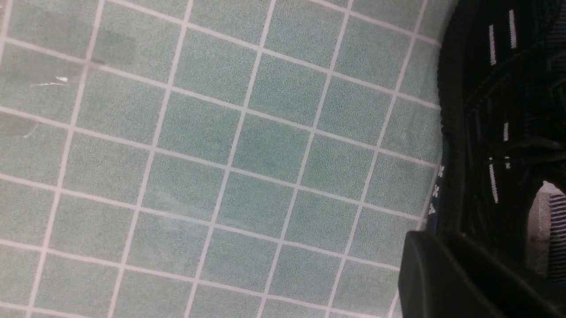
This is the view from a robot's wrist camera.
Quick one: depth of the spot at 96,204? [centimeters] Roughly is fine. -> roughly 25 cm
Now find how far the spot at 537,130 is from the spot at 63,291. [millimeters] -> roughly 329 mm
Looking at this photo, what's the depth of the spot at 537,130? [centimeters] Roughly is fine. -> roughly 27 cm
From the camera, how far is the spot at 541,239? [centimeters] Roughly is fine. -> roughly 29 cm
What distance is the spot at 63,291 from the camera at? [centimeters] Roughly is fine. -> roughly 26 cm
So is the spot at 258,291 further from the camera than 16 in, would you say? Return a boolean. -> false
